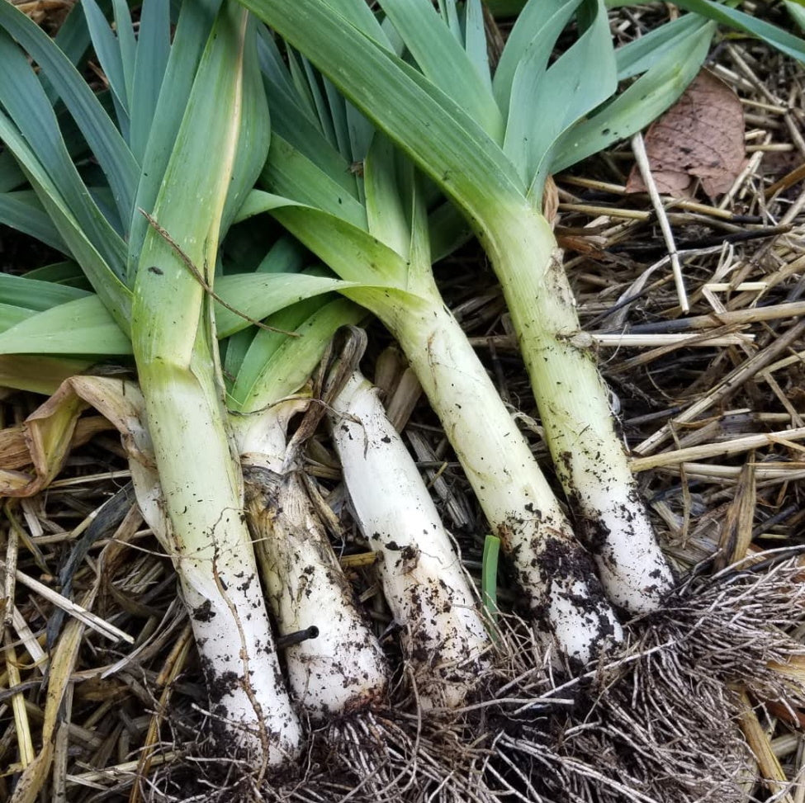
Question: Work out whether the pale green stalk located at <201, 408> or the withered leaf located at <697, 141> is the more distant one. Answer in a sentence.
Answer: Of the pale green stalk located at <201, 408> and the withered leaf located at <697, 141>, the camera is farther from the withered leaf.

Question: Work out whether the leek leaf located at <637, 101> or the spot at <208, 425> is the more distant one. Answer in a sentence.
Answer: Of the leek leaf located at <637, 101> and the spot at <208, 425>, the camera is farther from the leek leaf located at <637, 101>.

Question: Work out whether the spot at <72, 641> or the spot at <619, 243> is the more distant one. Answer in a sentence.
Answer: Of the spot at <72, 641> and the spot at <619, 243>, the camera is farther from the spot at <619, 243>.

